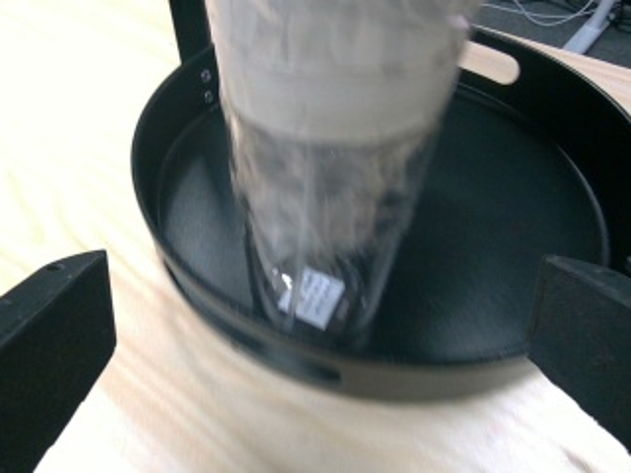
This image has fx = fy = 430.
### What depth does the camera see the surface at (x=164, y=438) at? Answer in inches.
6.3

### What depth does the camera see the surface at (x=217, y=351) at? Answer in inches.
7.2

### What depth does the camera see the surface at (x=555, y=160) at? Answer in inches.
10.3

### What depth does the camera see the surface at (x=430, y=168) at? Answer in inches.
10.1

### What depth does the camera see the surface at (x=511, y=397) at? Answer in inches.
7.0

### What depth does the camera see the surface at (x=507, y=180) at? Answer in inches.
9.9

